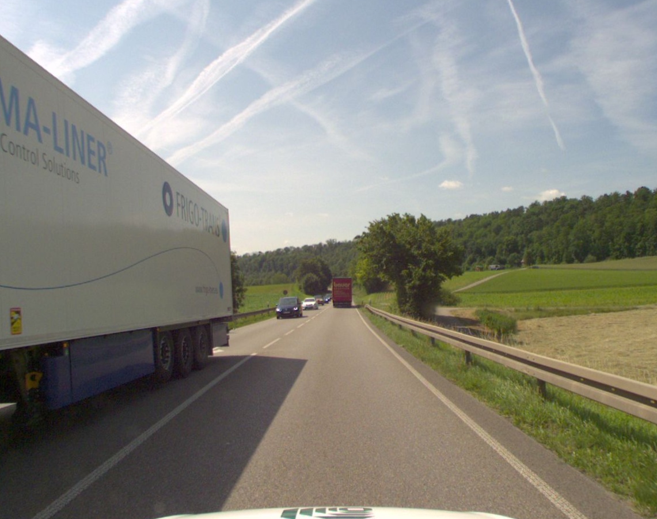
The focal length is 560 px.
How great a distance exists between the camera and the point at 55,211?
6105mm

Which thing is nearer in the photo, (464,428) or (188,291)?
(464,428)

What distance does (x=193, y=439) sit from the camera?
590 cm

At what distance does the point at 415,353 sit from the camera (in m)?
14.6

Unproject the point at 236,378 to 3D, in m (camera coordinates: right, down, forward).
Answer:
(-1.76, 2.24, 10.44)

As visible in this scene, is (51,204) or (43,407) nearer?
(43,407)

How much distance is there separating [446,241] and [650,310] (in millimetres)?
41132

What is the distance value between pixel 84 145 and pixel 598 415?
685 centimetres

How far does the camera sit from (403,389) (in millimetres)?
9110

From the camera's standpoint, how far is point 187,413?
7346mm

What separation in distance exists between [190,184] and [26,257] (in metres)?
6.63

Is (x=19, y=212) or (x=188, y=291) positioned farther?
(x=188, y=291)

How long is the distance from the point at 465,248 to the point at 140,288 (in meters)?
41.4

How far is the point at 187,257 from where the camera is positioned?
442 inches

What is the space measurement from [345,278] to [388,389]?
2478 inches

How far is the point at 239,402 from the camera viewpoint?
806 cm

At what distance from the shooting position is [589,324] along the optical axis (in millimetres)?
60379

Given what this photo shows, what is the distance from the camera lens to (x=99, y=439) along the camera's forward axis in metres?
6.01

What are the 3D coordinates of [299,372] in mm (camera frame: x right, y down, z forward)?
(-621, 2298, 11302)

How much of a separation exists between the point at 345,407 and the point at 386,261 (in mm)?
38539

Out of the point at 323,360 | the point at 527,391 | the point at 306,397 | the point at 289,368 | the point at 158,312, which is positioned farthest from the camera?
the point at 323,360

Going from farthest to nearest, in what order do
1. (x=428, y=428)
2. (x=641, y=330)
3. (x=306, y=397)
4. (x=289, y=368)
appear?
1. (x=641, y=330)
2. (x=289, y=368)
3. (x=306, y=397)
4. (x=428, y=428)

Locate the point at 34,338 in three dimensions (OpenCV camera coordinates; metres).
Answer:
(-2.96, 0.79, 5.50)
